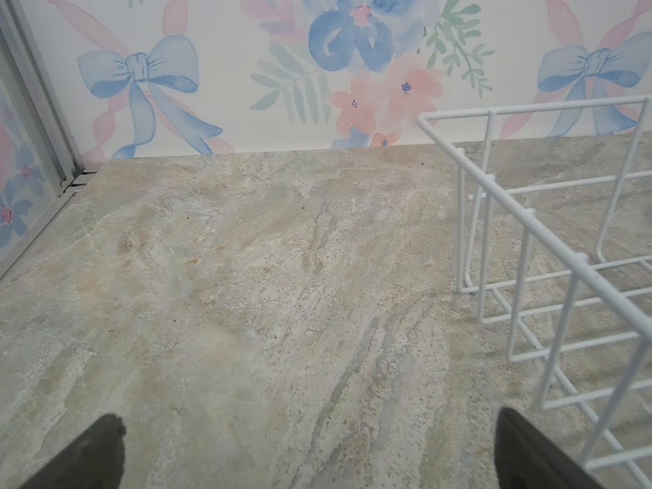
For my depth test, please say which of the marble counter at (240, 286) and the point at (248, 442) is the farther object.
The marble counter at (240, 286)

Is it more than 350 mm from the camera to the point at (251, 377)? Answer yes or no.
No

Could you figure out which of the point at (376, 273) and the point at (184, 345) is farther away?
The point at (376, 273)

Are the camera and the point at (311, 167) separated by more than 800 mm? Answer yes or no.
No

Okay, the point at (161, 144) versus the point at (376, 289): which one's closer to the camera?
The point at (376, 289)

